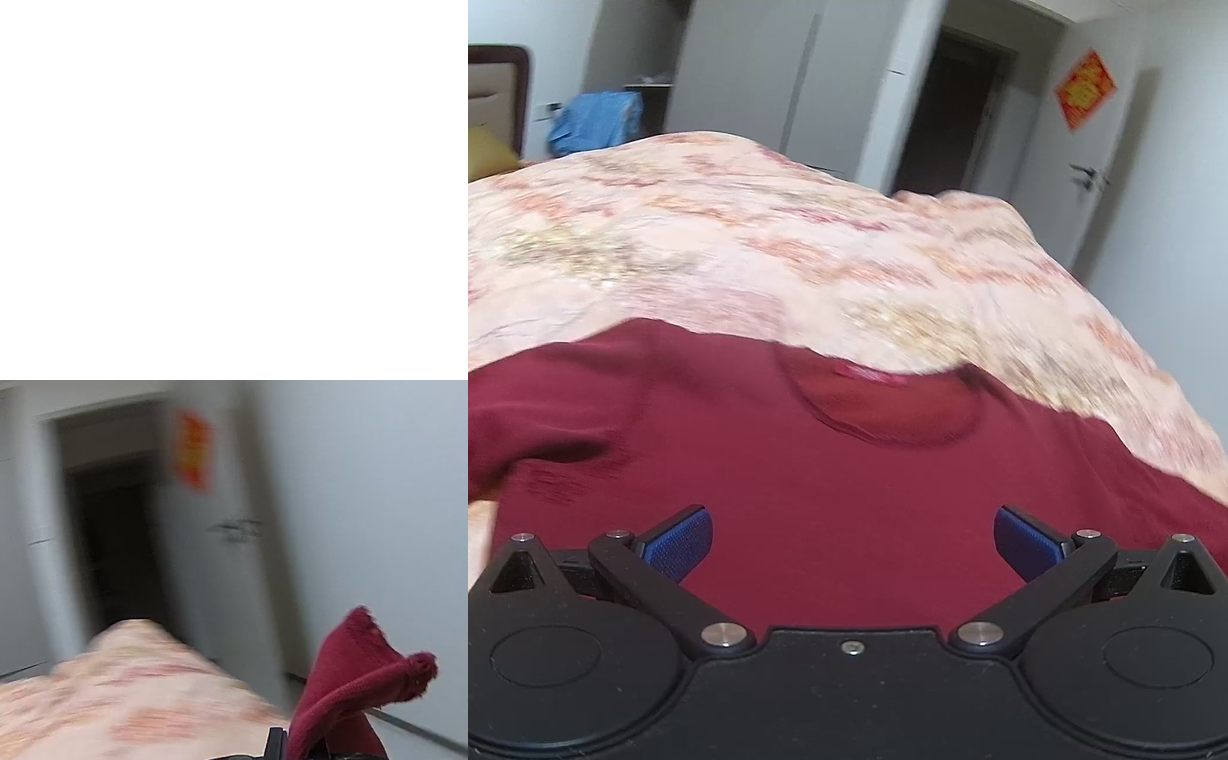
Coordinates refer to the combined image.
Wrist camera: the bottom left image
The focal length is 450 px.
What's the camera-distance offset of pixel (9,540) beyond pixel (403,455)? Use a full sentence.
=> The extra depth of pixel (9,540) over pixel (403,455) is 1.10m.
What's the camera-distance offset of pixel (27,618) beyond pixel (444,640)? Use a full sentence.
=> The extra depth of pixel (27,618) over pixel (444,640) is 1.12m.
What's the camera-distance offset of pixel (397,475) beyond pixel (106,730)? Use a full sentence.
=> The extra depth of pixel (397,475) over pixel (106,730) is 0.94m.
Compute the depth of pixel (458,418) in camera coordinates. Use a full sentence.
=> Pixel (458,418) appears at a camera distance of 1.14m.
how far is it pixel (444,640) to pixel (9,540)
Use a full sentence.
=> The direct distance between pixel (444,640) and pixel (9,540) works out to 2.42m.
